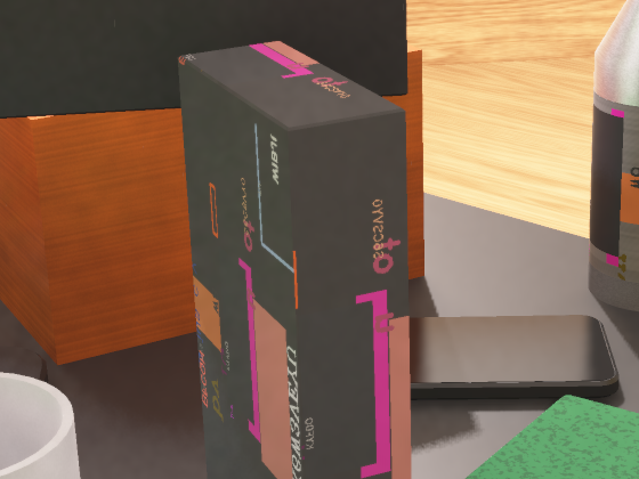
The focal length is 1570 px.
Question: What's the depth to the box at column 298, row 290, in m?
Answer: roughly 0.469 m

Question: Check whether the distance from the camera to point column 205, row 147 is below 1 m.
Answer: yes

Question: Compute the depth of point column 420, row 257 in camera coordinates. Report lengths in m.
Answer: roughly 0.811 m

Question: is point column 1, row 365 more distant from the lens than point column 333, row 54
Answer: yes

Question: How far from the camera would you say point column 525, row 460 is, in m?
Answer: roughly 0.569 m

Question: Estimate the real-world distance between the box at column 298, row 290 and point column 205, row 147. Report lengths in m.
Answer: roughly 0.076 m

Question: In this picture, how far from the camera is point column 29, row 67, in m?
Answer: roughly 0.594 m

